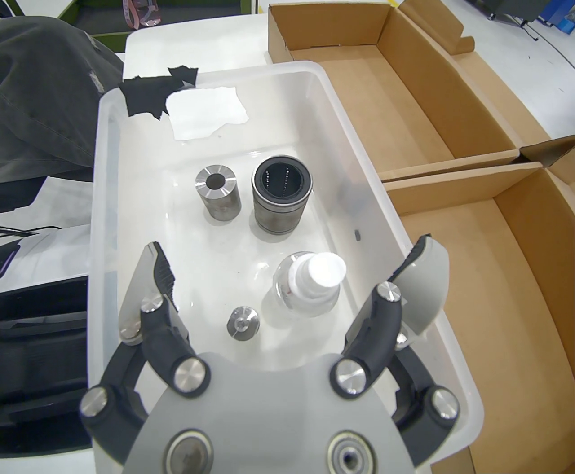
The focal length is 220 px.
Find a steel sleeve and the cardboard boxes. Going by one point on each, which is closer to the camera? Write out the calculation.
Steel sleeve: pixel (218, 195), depth ≈ 19.5 cm
Cardboard boxes: pixel (390, 112), depth ≈ 31.2 cm
Depths: 19.5 < 31.2
Closer: steel sleeve
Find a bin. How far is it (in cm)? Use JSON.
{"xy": [99, 188], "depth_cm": 14.2}
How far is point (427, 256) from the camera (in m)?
0.09
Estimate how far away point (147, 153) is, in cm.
23.7
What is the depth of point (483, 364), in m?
0.19
